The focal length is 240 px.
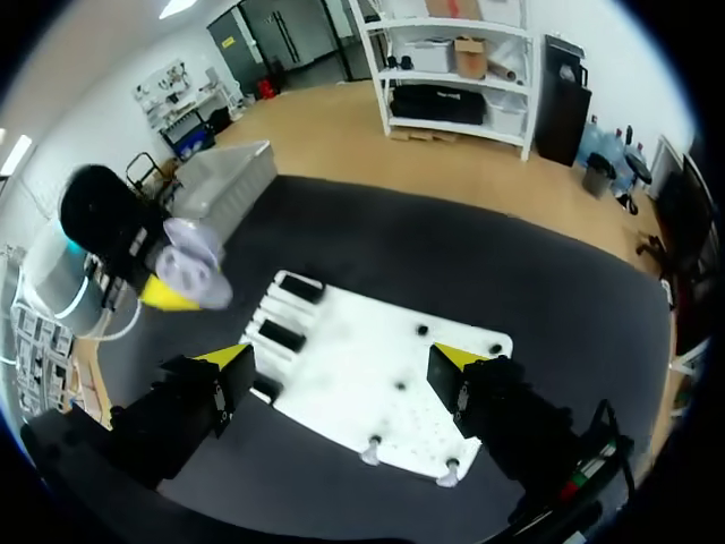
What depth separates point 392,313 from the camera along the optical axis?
24.9cm

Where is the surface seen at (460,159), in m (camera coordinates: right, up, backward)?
(0.775, 0.730, -1.429)

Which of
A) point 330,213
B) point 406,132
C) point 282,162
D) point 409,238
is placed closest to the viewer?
point 409,238

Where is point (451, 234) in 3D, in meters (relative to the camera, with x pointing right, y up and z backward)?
(0.132, 0.039, -0.289)

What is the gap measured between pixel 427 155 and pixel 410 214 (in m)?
1.45

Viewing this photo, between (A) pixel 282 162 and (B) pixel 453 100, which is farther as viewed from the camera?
(A) pixel 282 162

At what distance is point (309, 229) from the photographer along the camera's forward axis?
0.35m

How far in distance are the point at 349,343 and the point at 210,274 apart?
168 mm

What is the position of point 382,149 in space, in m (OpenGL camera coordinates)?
(0.252, 0.872, -1.662)

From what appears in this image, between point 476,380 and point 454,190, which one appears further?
point 454,190

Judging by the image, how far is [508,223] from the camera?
274 mm

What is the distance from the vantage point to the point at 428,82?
1.48 metres

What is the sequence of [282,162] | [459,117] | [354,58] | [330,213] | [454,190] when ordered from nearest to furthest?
[330,213], [454,190], [459,117], [282,162], [354,58]

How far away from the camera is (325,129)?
203.5 centimetres

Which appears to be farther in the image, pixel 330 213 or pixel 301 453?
pixel 330 213

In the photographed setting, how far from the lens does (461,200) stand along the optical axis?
4.093 feet

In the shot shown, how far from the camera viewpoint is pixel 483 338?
20.8cm

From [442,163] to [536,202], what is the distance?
68.4cm

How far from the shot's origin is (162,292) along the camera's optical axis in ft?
0.39

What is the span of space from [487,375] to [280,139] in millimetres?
2585

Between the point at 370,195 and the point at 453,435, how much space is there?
1.110 feet

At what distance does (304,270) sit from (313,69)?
3926 millimetres

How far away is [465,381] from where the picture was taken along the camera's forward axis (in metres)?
0.07
